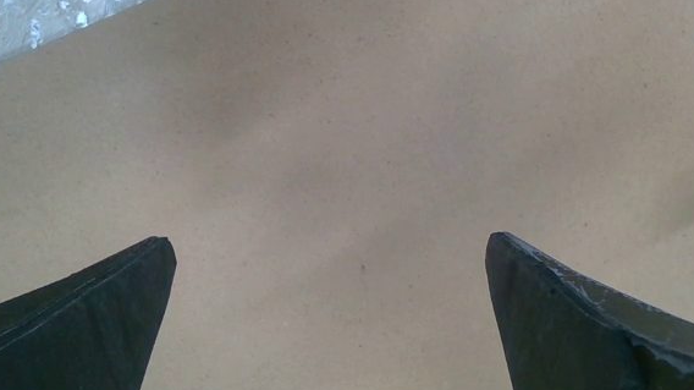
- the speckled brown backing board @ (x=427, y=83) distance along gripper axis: 10.4 cm.
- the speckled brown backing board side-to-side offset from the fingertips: Right: 4.0 cm.
